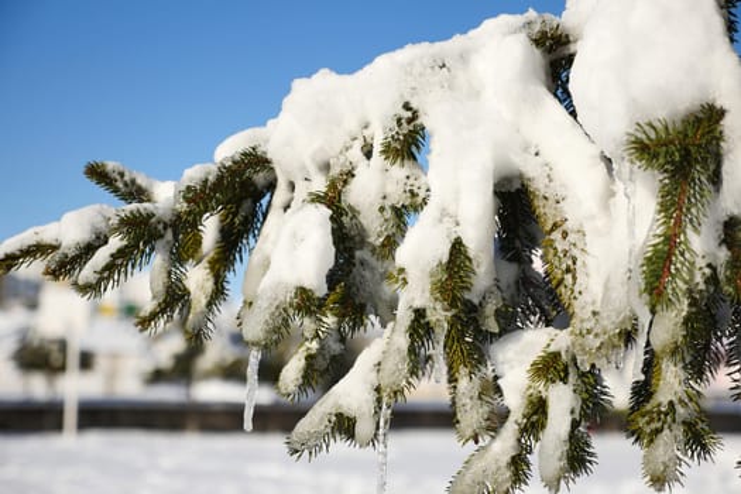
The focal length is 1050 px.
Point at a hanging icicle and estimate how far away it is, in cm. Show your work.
Position in the image: (251, 387)
Endpoints: (247, 431), (254, 347)
Apparent size = √((254 - 247)² + (431 - 347)²) = 84 px
Real size ≈ 8.3 cm
Depth = focal length × real size / apparent size = 1050 × 8.3 / 84 = 103.8 cm
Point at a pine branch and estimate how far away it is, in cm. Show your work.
Position in the image: (678, 195)
Endpoints: (664, 308), (689, 115)
Apparent size = √((689 - 664)² + (308 - 115)²) = 195 px
Real size ≈ 15.9 cm
Depth = focal length × real size / apparent size = 1050 × 15.9 / 195 = 85.6 cm
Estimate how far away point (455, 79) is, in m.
1.05
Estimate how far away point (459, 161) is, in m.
1.00
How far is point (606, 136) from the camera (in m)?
0.91
